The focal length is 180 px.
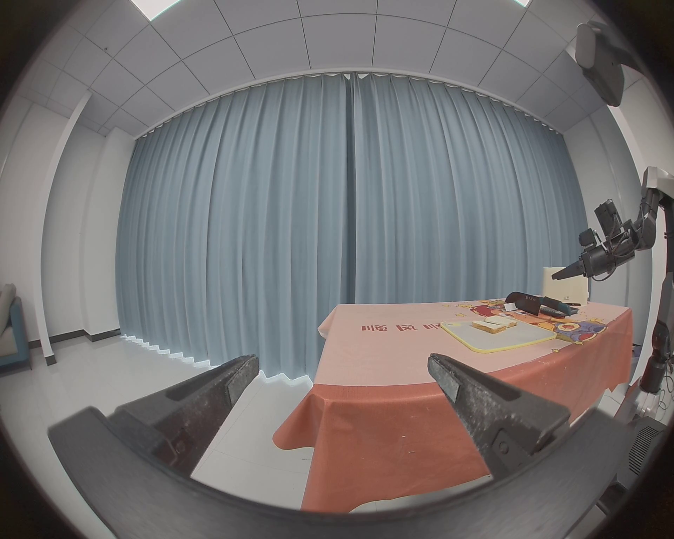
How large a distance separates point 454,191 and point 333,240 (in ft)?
3.367

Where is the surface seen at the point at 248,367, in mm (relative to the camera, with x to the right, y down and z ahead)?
(-49, 55, 88)

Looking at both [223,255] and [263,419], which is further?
[223,255]

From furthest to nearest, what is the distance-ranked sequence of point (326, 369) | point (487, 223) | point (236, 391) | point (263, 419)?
point (487, 223) > point (263, 419) > point (326, 369) > point (236, 391)

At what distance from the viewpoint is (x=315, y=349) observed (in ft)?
4.180

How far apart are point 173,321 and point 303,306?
1.384 m

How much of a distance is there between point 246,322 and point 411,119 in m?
2.189

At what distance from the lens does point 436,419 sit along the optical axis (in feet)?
0.552

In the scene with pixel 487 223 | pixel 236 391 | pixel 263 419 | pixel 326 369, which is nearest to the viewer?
pixel 236 391

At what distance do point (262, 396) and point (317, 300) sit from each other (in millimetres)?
844

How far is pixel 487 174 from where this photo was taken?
1180mm

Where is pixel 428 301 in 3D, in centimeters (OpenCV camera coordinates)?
(67.1, 24.3, 123.6)

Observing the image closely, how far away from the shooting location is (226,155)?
1.323 metres

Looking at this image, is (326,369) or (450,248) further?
(450,248)

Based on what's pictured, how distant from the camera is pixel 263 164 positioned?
4.261 ft

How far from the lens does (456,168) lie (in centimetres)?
120.4

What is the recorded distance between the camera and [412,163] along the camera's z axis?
1234 millimetres

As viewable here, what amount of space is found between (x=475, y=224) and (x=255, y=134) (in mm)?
1980

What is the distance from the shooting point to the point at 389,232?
123.5cm

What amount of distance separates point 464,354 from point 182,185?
2.223 m

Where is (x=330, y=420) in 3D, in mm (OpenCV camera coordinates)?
(-6, 180, 176)

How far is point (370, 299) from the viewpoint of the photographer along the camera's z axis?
4.120 feet

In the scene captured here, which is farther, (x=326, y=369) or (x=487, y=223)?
(x=487, y=223)
